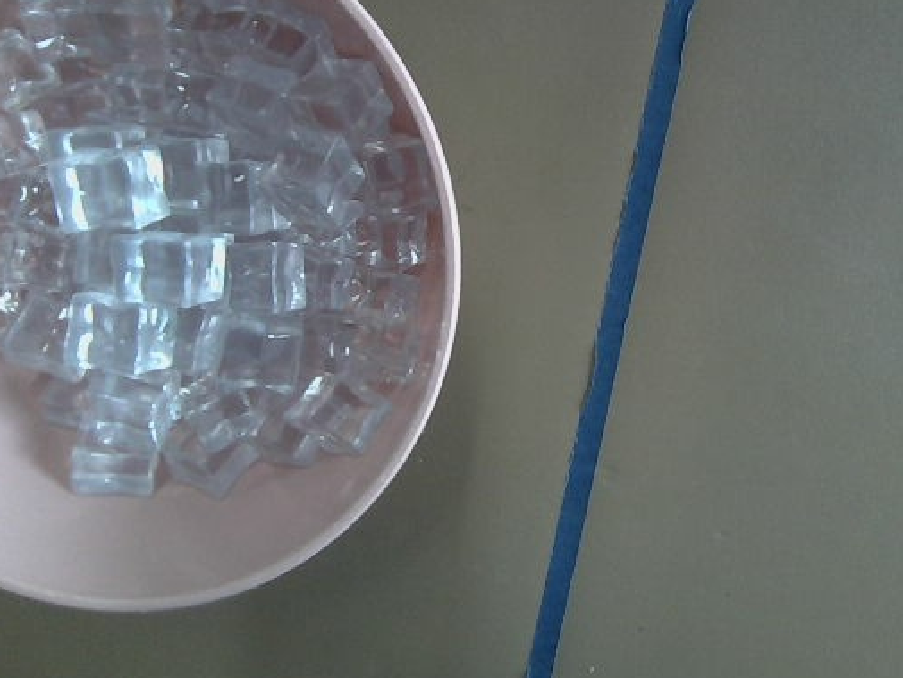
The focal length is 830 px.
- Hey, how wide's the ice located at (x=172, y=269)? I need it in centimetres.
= 2.2
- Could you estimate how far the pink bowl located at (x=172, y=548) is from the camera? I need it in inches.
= 10.3
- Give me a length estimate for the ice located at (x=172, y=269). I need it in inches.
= 1.4
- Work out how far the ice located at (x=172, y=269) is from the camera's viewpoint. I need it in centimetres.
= 26.3
